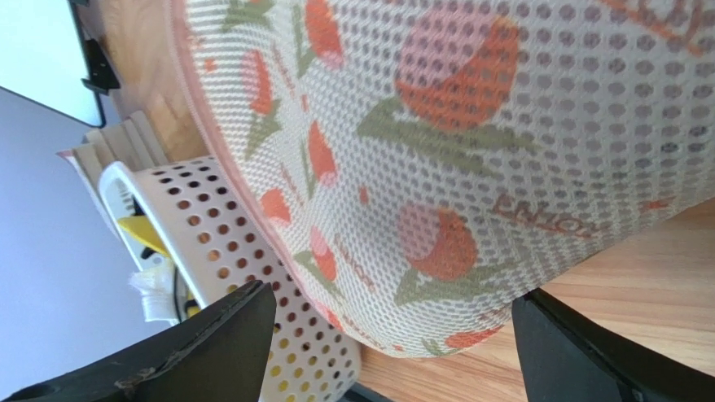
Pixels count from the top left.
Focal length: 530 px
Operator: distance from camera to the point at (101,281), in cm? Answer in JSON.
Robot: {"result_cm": 82}
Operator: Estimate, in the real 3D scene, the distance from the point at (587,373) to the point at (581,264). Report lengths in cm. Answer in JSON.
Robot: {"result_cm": 9}
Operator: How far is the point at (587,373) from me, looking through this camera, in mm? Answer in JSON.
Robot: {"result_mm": 84}
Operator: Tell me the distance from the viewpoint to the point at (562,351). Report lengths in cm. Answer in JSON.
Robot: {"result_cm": 10}
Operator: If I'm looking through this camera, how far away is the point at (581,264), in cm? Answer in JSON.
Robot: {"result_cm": 17}
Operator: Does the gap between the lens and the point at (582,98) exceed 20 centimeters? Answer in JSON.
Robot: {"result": false}
